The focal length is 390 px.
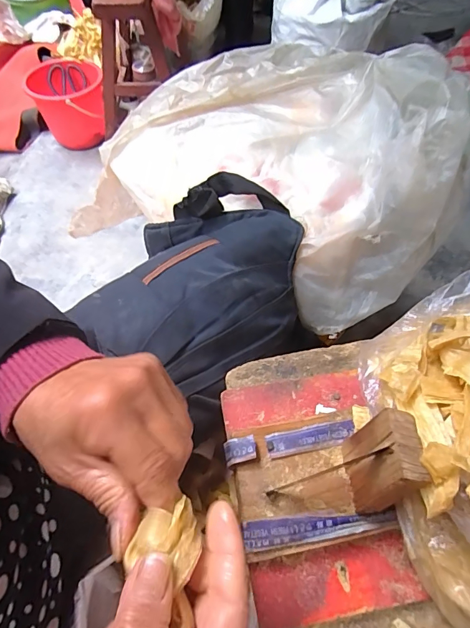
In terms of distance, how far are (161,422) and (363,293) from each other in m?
0.39

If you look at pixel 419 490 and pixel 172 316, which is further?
pixel 172 316

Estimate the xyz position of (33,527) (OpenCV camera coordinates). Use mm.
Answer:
(-155, 164, 303)

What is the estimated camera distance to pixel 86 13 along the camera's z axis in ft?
4.73

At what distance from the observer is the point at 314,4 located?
1109mm

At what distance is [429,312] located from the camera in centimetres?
25.7

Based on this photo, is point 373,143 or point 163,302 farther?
point 373,143

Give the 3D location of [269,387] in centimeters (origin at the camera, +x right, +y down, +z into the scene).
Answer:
(3.0, 6.5, 34.5)

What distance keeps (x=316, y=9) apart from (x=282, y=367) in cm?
117.6

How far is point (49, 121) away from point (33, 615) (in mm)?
1311

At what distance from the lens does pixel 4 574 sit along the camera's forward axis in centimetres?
25.1

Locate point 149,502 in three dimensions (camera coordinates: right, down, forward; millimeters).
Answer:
(-42, 94, 196)

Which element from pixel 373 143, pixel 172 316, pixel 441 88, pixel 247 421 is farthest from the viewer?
pixel 373 143

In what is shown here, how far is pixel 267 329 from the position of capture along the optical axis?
43.1cm

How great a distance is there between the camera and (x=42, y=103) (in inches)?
44.93

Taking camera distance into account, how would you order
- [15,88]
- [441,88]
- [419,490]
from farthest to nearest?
1. [15,88]
2. [441,88]
3. [419,490]

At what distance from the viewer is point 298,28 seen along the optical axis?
43.88 inches

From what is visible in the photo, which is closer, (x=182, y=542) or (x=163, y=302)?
(x=182, y=542)

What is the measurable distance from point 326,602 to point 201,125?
0.57 m

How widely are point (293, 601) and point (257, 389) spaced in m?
0.15

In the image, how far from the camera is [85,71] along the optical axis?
122.7cm

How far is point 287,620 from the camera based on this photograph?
0.26 metres
